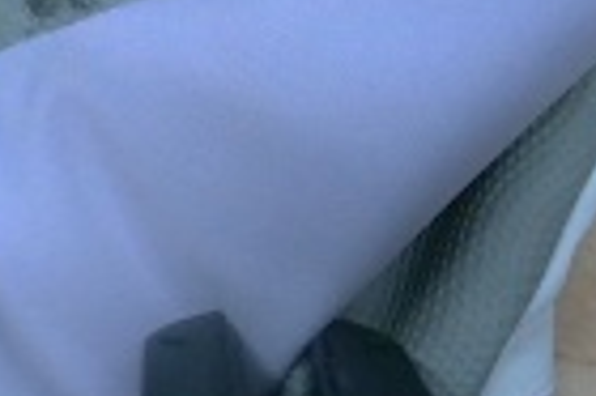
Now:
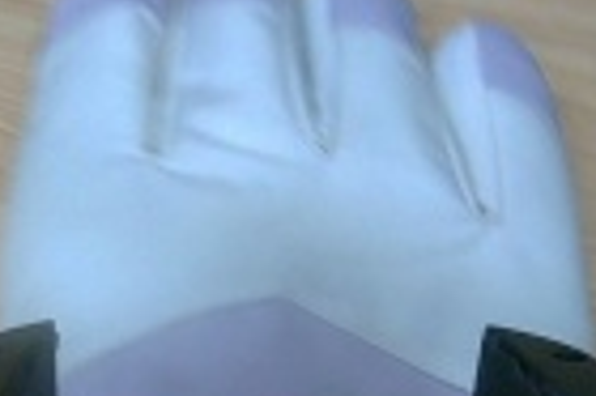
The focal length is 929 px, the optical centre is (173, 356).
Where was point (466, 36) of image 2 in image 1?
out of view
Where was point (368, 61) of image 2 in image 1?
out of view
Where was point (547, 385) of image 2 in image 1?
on the gripper
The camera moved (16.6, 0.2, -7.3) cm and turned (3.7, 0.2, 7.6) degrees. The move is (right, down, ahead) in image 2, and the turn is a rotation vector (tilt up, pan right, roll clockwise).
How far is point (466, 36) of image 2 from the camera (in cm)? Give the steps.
In image 1: out of view, so can't triangulate
Depth by eye: about 19.1 cm
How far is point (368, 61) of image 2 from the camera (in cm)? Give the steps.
In image 1: out of view, so can't triangulate
Depth by eye: about 18.0 cm
